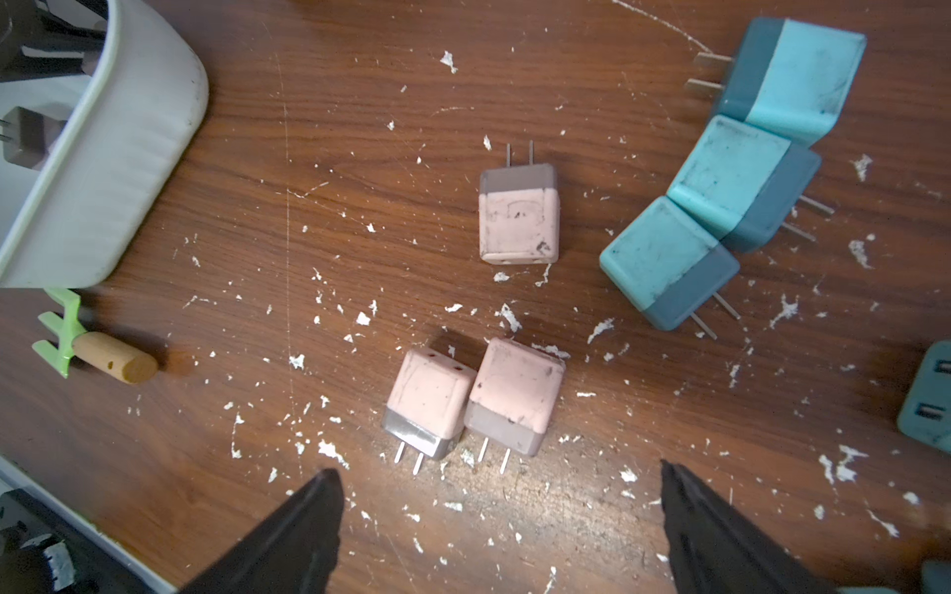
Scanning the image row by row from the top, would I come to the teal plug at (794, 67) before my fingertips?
Yes

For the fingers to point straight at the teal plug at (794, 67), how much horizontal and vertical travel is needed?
12.9 centimeters to the right / 10.7 centimeters up

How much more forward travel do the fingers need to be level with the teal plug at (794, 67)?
Approximately 10.6 centimeters

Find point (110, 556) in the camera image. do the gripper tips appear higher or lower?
Higher

